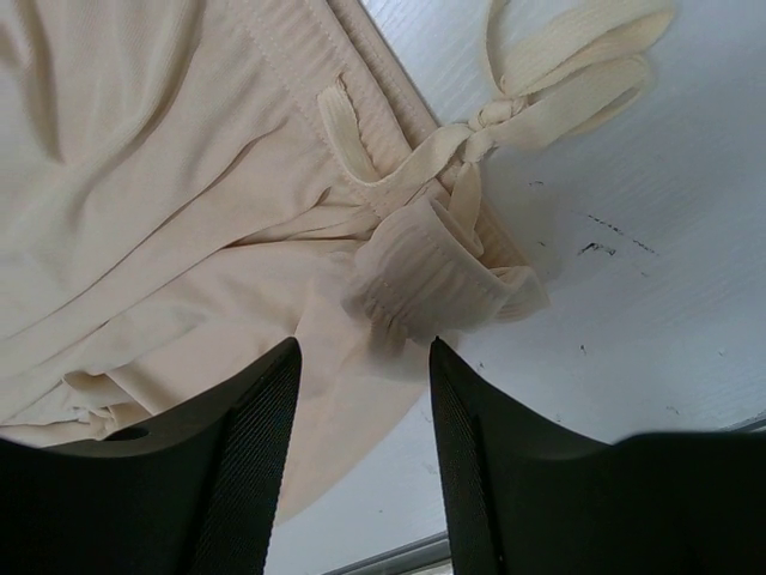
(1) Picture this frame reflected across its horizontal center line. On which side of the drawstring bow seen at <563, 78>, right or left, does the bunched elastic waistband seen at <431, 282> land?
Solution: left
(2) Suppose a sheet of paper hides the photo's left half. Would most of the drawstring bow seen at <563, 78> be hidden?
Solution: no
